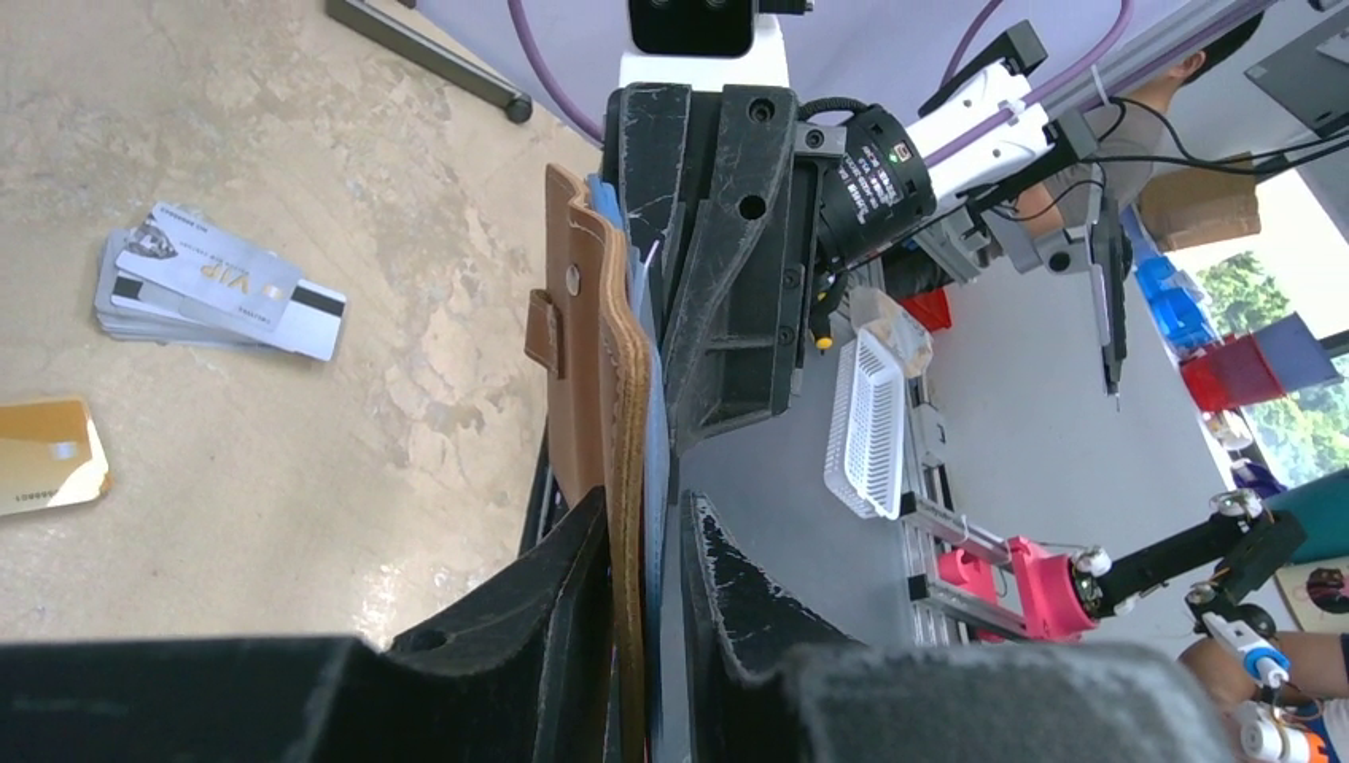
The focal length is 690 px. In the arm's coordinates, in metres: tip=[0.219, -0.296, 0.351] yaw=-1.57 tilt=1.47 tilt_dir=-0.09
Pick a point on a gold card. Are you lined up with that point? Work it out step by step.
Gold card: pixel (53, 460)
Spot straight below the gripper: (250, 702)
Offset right in the picture ≈ -0.123 m
Offset up in the picture ≈ 0.095 m
Picture right, in the arm's axes = (cos(yaw), sin(yaw)) = (cos(-1.57), sin(-1.57)) = (0.001, -1.000)
Picture up, in the arm's axes = (-sin(yaw), cos(yaw)) = (1.000, 0.001)
Move = offset right × picture right + offset up × picture up = -0.123 × (0.001, -1.000) + 0.095 × (1.000, 0.001) = (0.095, 0.123) m
Target = tip + move = (0.219, -0.296) + (0.095, 0.123) = (0.314, -0.173) m
Length of the move = √(0.095² + 0.123²) = 0.155 m
Lined up (within 0.02 m)? 0.155 ≥ 0.02, so no
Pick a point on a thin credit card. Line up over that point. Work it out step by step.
Thin credit card: pixel (185, 255)
Spot straight below the gripper: (250, 702)
Offset right in the picture ≈ -0.118 m
Offset up in the picture ≈ 0.233 m
Picture right, in the arm's axes = (cos(yaw), sin(yaw)) = (cos(-1.57), sin(-1.57)) = (0.001, -1.000)
Picture up, in the arm's axes = (-sin(yaw), cos(yaw)) = (1.000, 0.001)
Move = offset right × picture right + offset up × picture up = -0.118 × (0.001, -1.000) + 0.233 × (1.000, 0.001) = (0.233, 0.118) m
Target = tip + move = (0.219, -0.296) + (0.233, 0.118) = (0.452, -0.178) m
Length of the move = √(0.233² + 0.118²) = 0.261 m
Lined up already (within 0.02 m)? 0.261 ≥ 0.02, so no
